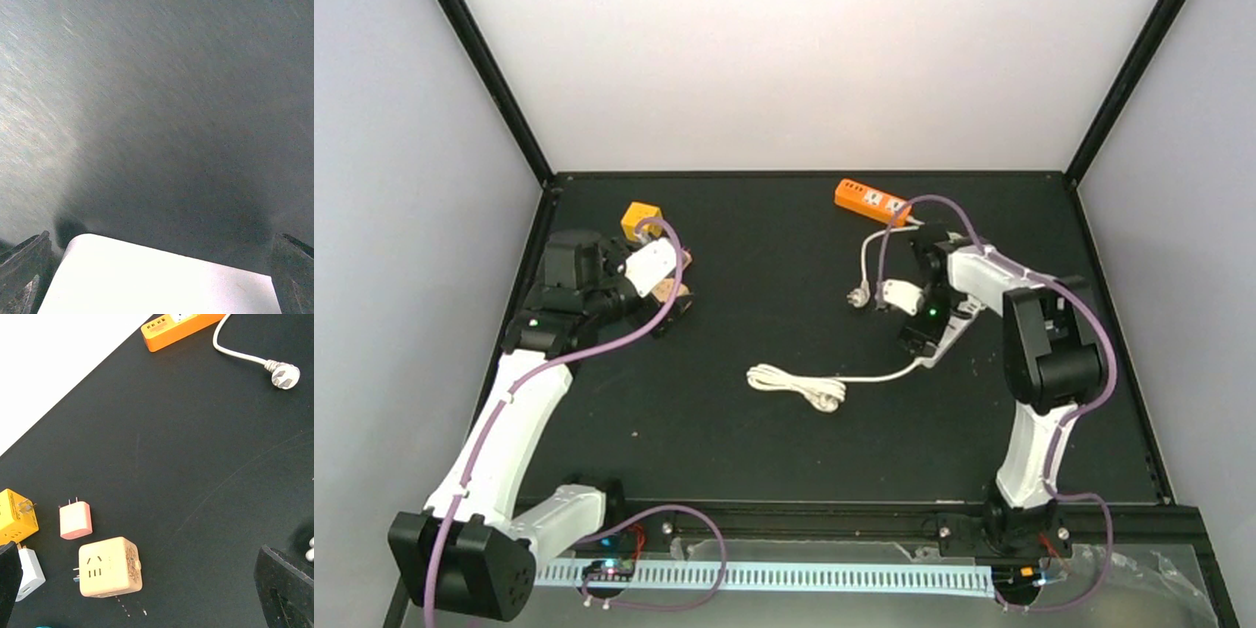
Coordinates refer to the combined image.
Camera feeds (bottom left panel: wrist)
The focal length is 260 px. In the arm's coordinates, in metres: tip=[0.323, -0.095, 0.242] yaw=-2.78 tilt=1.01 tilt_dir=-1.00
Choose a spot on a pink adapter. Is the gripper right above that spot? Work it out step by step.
Pink adapter: at (76, 519)
Where the gripper would land: (205, 603)
Offset right in the image ~ -0.161 m
Offset up in the image ~ 0.104 m
Image right, in the arm's axes = (cos(yaw), sin(yaw)) = (cos(-2.78), sin(-2.78)) = (-0.935, -0.354)
Image up, in the arm's axes = (-sin(yaw), cos(yaw)) = (0.354, -0.935)
Move = offset right * image right + offset up * image up = -0.161 * (-0.935, -0.354) + 0.104 * (0.354, -0.935) = (0.187, -0.040) m
Goal = tip + move = (0.323, -0.095) + (0.187, -0.040) = (0.510, -0.135) m
Distance to move = sqrt(0.187**2 + (-0.040)**2) = 0.191 m
Lined up (within 0.02 m)? 0.191 >= 0.02, so no
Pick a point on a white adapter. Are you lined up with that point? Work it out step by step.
White adapter: at (30, 572)
Where the gripper would land: (205, 603)
Offset right in the image ~ -0.224 m
Offset up in the image ~ 0.038 m
Image right, in the arm's axes = (cos(yaw), sin(yaw)) = (cos(-2.78), sin(-2.78)) = (-0.935, -0.354)
Image up, in the arm's axes = (-sin(yaw), cos(yaw)) = (0.354, -0.935)
Move = offset right * image right + offset up * image up = -0.224 * (-0.935, -0.354) + 0.038 * (0.354, -0.935) = (0.223, 0.044) m
Goal = tip + move = (0.323, -0.095) + (0.223, 0.044) = (0.546, -0.051) m
Distance to move = sqrt(0.223**2 + 0.044**2) = 0.227 m
Lined up (within 0.02 m)? 0.227 >= 0.02, so no
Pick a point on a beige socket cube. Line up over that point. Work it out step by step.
Beige socket cube: at (107, 566)
Where the gripper would land: (205, 603)
Offset right in the image ~ -0.095 m
Offset up in the image ~ 0.033 m
Image right, in the arm's axes = (cos(yaw), sin(yaw)) = (cos(-2.78), sin(-2.78)) = (-0.935, -0.354)
Image up, in the arm's axes = (-sin(yaw), cos(yaw)) = (0.354, -0.935)
Move = offset right * image right + offset up * image up = -0.095 * (-0.935, -0.354) + 0.033 * (0.354, -0.935) = (0.101, 0.003) m
Goal = tip + move = (0.323, -0.095) + (0.101, 0.003) = (0.424, -0.092) m
Distance to move = sqrt(0.101**2 + 0.003**2) = 0.101 m
Lined up to begin with (within 0.02 m)? 0.101 >= 0.02, so no
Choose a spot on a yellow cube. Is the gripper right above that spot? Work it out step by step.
Yellow cube: at (5, 517)
Where the gripper would land: (205, 603)
Offset right in the image ~ -0.254 m
Offset up in the image ~ 0.106 m
Image right, in the arm's axes = (cos(yaw), sin(yaw)) = (cos(-2.78), sin(-2.78)) = (-0.935, -0.354)
Image up, in the arm's axes = (-sin(yaw), cos(yaw)) = (0.354, -0.935)
Move = offset right * image right + offset up * image up = -0.254 * (-0.935, -0.354) + 0.106 * (0.354, -0.935) = (0.275, -0.009) m
Goal = tip + move = (0.323, -0.095) + (0.275, -0.009) = (0.598, -0.104) m
Distance to move = sqrt(0.275**2 + (-0.009)**2) = 0.275 m
Lined up (within 0.02 m)? 0.275 >= 0.02, so no
